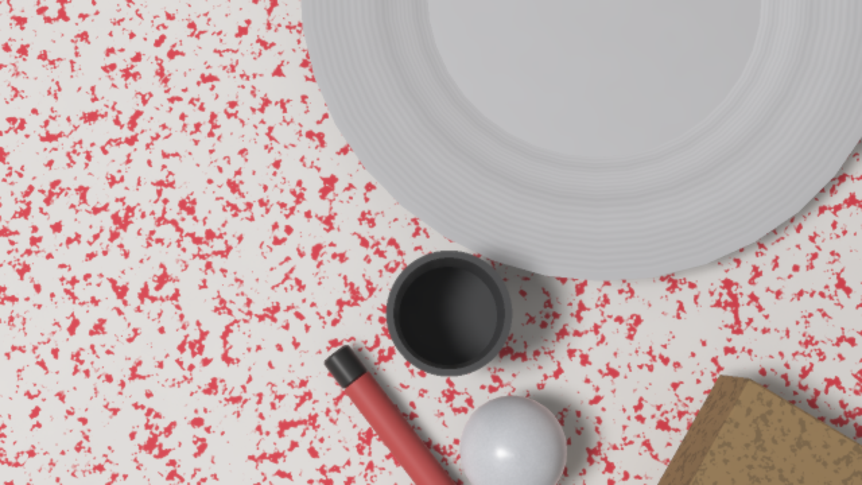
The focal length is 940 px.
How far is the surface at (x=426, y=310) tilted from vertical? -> 90 deg
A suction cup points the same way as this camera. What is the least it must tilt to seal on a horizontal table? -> 6 deg
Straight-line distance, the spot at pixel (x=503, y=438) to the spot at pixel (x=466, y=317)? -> 5.7 cm
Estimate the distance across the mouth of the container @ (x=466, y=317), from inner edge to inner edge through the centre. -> 3.9 cm
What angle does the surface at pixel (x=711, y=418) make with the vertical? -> 0 deg
